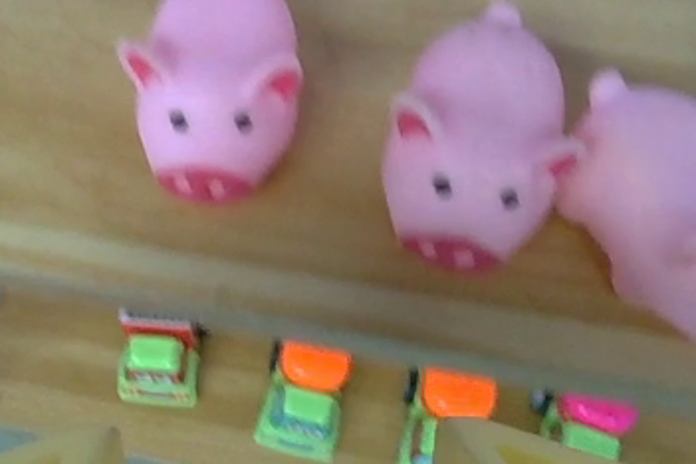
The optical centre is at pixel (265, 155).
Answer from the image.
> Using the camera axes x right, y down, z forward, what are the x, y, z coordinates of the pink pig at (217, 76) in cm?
-0.8, -1.4, 13.7
